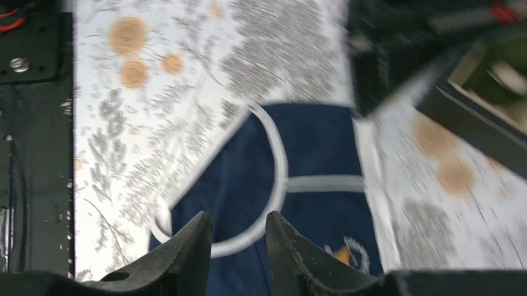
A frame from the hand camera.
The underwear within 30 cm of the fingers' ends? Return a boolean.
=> True
